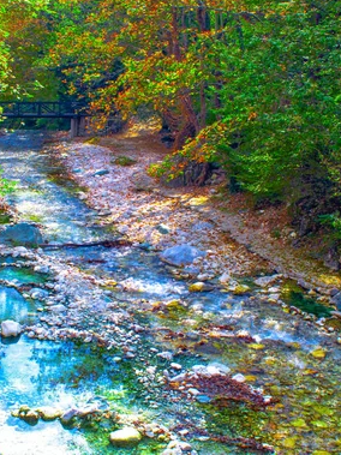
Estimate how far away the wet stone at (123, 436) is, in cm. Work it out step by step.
Opposite edges: (109, 440), (140, 432)
Real size: about 36.9 cm
Size in the image = sqrt((140 - 109)^2 + (440 - 432)^2) = 32 px
Focal length: about 640 px
Distance from the camera = focal length * real size / size in the image = 640 * 36.9 / 32 = 738.0 cm
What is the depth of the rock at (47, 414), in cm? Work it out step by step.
Opposite edges: (37, 412), (62, 412)
Real size: about 30.2 cm
Size in the image = 62 - 37 = 25 px
Distance from the camera = focal length * real size / size in the image = 640 * 30.2 / 25 = 773.1 cm
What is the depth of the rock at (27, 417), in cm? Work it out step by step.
Opposite edges: (18, 416), (38, 416)
Real size: about 24.4 cm
Size in the image = 38 - 18 = 20 px
Distance from the camera = focal length * real size / size in the image = 640 * 24.4 / 20 = 780.8 cm
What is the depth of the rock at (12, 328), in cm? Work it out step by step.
Opposite edges: (0, 328), (22, 328)
Real size: about 33.8 cm
Size in the image = 22 - 0 = 22 px
Distance from the camera = focal length * real size / size in the image = 640 * 33.8 / 22 = 983.3 cm
